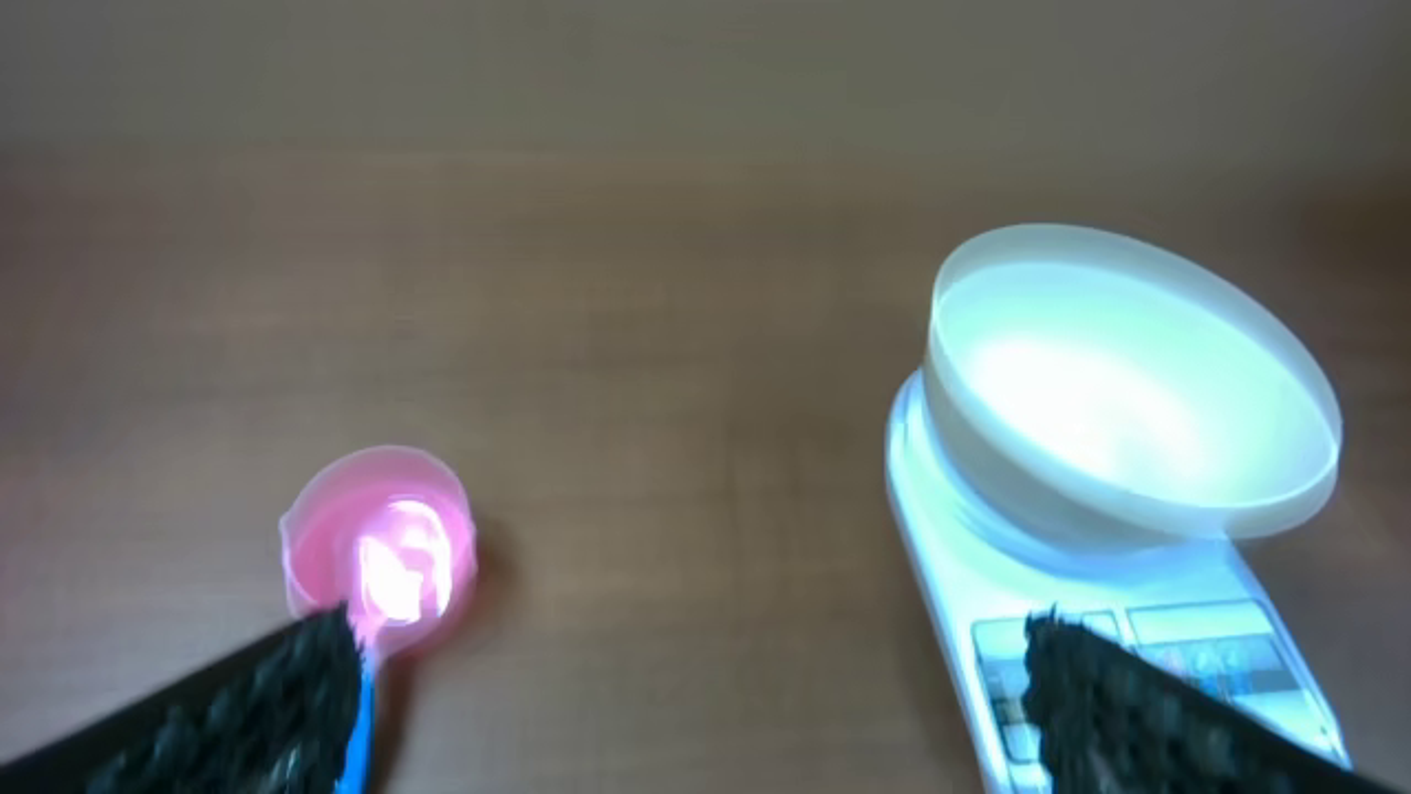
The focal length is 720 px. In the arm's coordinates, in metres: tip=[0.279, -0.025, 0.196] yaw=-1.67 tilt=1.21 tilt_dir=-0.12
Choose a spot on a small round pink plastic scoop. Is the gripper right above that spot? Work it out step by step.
Small round pink plastic scoop: at (380, 550)
Spot straight below the gripper: below the picture
Offset right in the picture ≈ -0.131 m
Offset up in the picture ≈ 0.126 m
Picture right, in the arm's axes = (cos(yaw), sin(yaw)) = (cos(-1.67), sin(-1.67)) = (-0.099, -0.995)
Picture up, in the arm's axes = (-sin(yaw), cos(yaw)) = (0.995, -0.099)
Move = offset right × picture right + offset up × picture up = -0.131 × (-0.099, -0.995) + 0.126 × (0.995, -0.099) = (0.138, 0.118) m
New position = tip + move = (0.279, -0.025) + (0.138, 0.118) = (0.417, 0.093) m
Distance to move = √(0.138² + 0.118²) = 0.182 m
Lined up (within 0.02 m)? 0.182 ≥ 0.02, so no
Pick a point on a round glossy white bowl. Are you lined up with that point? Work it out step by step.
Round glossy white bowl: at (1136, 420)
Spot straight below the gripper: below the picture
Offset right in the picture ≈ 0.231 m
Offset up in the picture ≈ 0.202 m
Picture right, in the arm's axes = (cos(yaw), sin(yaw)) = (cos(-1.67), sin(-1.67)) = (-0.099, -0.995)
Picture up, in the arm's axes = (-sin(yaw), cos(yaw)) = (0.995, -0.099)
Move = offset right × picture right + offset up × picture up = 0.231 × (-0.099, -0.995) + 0.202 × (0.995, -0.099) = (0.178, -0.250) m
New position = tip + move = (0.279, -0.025) + (0.178, -0.250) = (0.457, -0.275) m
Distance to move = √(0.178² + (-0.250)²) = 0.307 m
Lined up (within 0.02 m)? 0.307 ≥ 0.02, so no
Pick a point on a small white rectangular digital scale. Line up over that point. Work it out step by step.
Small white rectangular digital scale: at (1004, 660)
Spot straight below the gripper: below the picture
Offset right in the picture ≈ 0.136 m
Offset up in the picture ≈ 0.083 m
Picture right, in the arm's axes = (cos(yaw), sin(yaw)) = (cos(-1.67), sin(-1.67)) = (-0.099, -0.995)
Picture up, in the arm's axes = (-sin(yaw), cos(yaw)) = (0.995, -0.099)
Move = offset right × picture right + offset up × picture up = 0.136 × (-0.099, -0.995) + 0.083 × (0.995, -0.099) = (0.069, -0.144) m
New position = tip + move = (0.279, -0.025) + (0.069, -0.144) = (0.348, -0.169) m
Distance to move = √(0.069² + (-0.144)²) = 0.160 m
Lined up already (within 0.02 m)? 0.160 ≥ 0.02, so no
